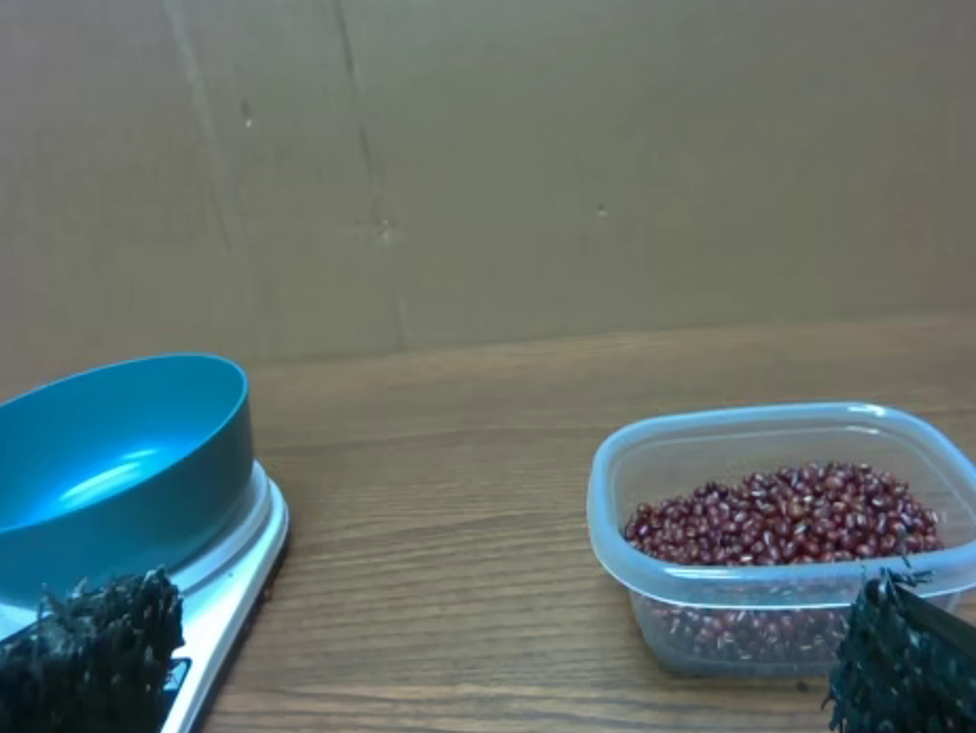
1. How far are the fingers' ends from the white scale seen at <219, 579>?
around 309 millimetres
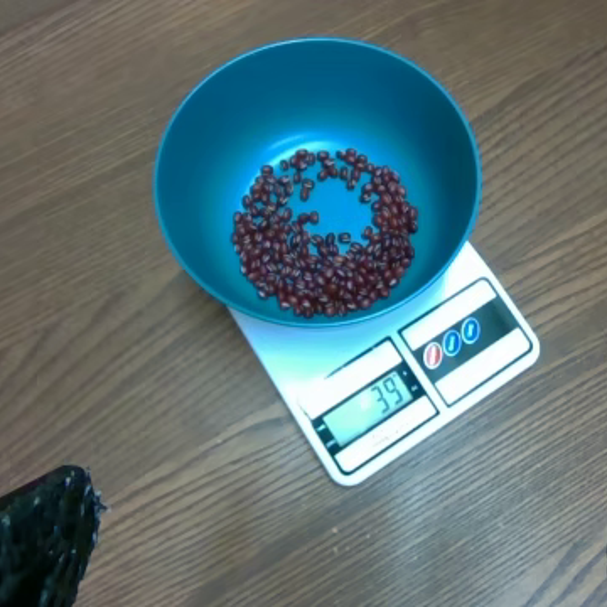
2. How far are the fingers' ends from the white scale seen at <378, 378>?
around 235 millimetres
